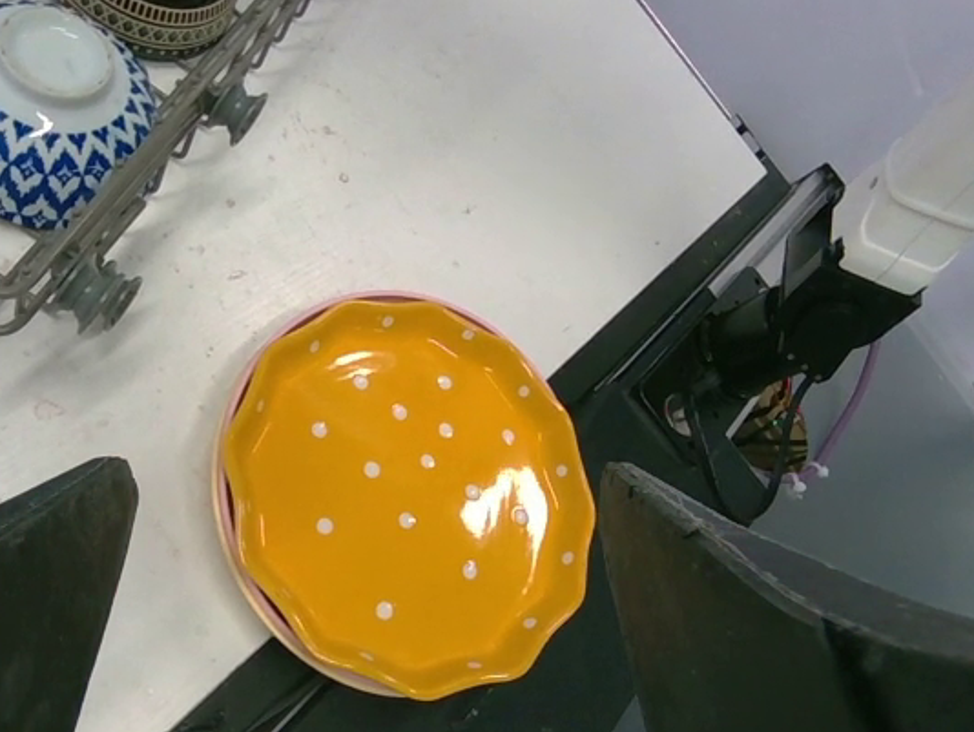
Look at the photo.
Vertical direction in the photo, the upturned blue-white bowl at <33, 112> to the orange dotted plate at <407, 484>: down.
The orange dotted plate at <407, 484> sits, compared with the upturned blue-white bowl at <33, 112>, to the right in the photo.
